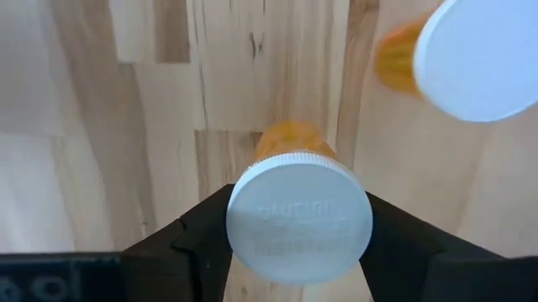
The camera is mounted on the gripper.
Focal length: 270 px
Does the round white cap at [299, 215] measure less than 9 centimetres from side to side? yes
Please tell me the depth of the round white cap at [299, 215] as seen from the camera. 0.080 metres
